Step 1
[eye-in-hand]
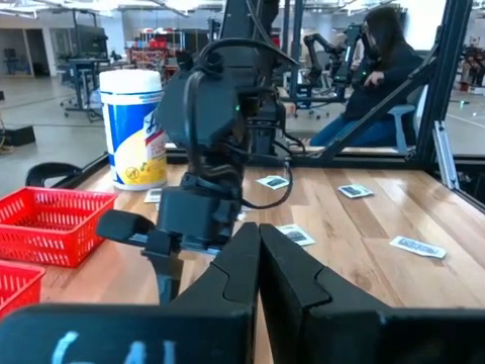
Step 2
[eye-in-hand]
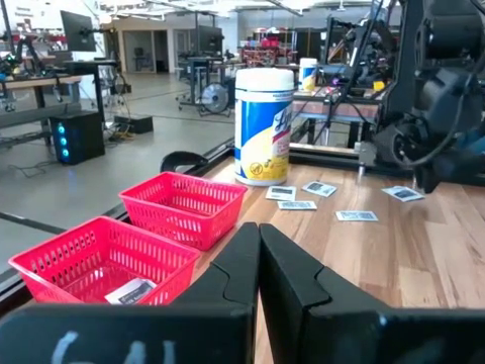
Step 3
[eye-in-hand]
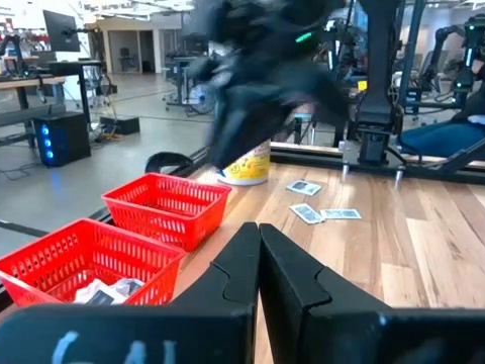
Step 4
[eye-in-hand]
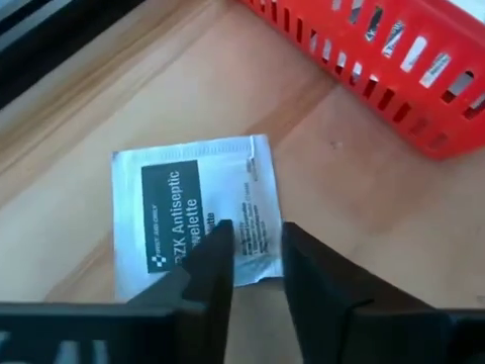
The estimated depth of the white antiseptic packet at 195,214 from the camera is 0.104 meters.
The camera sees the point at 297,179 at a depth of 0.108 meters.
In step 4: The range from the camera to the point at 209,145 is 0.112 meters.
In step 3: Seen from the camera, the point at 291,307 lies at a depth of 0.069 meters.
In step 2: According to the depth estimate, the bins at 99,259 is 0.380 meters from the camera.
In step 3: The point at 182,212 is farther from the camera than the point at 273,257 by 0.448 meters.
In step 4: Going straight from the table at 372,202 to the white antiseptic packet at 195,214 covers 0.056 meters.
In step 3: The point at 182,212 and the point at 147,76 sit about 5.020 meters from each other.
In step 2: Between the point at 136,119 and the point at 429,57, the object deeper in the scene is the point at 136,119.
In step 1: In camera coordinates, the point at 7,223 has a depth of 0.448 meters.
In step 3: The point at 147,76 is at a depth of 5.047 meters.
